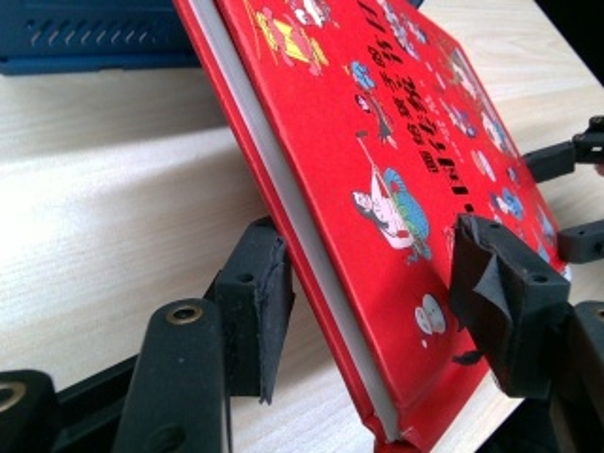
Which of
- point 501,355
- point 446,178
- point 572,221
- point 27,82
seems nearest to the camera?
point 501,355

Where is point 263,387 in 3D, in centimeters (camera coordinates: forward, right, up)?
(7.9, -0.7, -3.1)

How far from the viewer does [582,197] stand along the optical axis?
0.340 metres

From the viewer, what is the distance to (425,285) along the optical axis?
4.12 inches

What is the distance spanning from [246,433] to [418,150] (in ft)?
0.422

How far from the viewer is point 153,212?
0.604ft

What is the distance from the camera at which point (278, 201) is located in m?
0.091

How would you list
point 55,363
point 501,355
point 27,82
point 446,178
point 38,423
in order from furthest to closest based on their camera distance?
point 27,82
point 446,178
point 55,363
point 501,355
point 38,423

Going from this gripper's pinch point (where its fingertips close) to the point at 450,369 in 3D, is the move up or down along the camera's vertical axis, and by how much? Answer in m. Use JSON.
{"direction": "down", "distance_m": 0.028}

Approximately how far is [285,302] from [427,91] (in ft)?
0.501

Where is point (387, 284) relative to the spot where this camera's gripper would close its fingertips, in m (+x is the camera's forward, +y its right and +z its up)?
(-0.019, -0.001, -0.007)

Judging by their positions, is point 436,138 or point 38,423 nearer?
point 38,423

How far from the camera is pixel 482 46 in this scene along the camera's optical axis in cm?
38.9

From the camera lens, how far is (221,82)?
0.306 feet

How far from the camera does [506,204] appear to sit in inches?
8.19

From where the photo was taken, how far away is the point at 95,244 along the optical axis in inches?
6.65

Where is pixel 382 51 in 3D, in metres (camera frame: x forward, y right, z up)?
(0.181, 0.036, 0.079)

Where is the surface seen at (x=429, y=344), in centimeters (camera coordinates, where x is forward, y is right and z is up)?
(9.3, 3.0, -2.8)

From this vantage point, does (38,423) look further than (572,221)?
No

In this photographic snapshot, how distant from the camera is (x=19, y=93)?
0.187m

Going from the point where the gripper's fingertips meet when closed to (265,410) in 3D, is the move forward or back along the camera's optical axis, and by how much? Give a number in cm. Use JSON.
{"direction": "forward", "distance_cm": 5.3}

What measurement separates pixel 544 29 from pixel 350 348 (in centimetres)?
56.1

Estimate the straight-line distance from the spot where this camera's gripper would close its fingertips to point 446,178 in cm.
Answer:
7.5

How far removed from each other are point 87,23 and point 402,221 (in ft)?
0.551

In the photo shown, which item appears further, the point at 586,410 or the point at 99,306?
the point at 99,306

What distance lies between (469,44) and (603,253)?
251mm

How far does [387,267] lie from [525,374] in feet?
0.117
